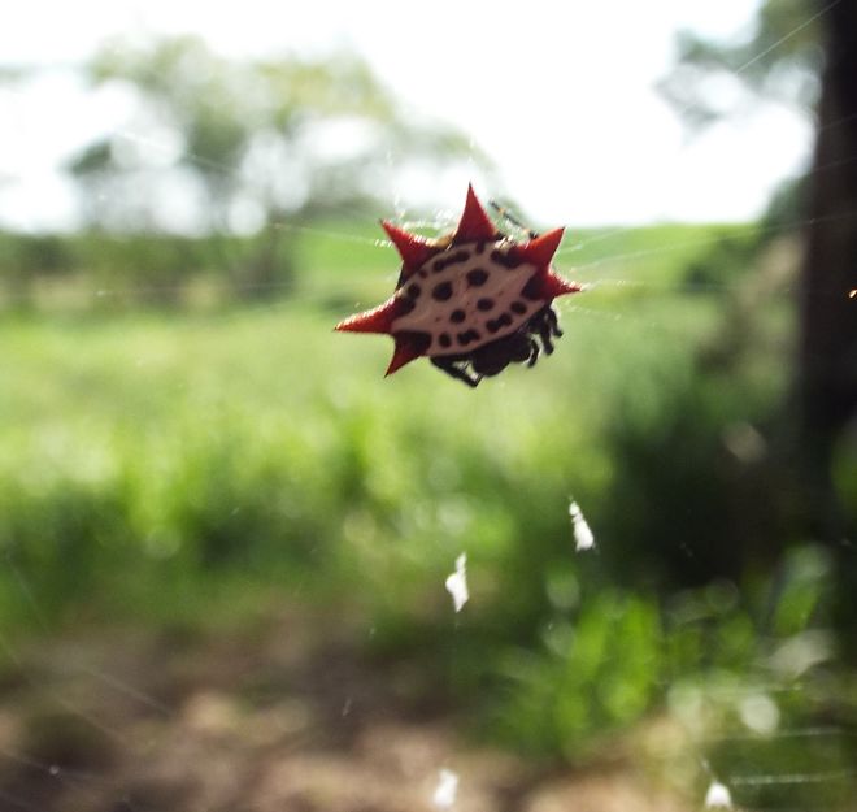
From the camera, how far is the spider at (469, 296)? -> approx. 7.5 centimetres
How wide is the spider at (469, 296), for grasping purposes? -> approx. 1.2 centimetres
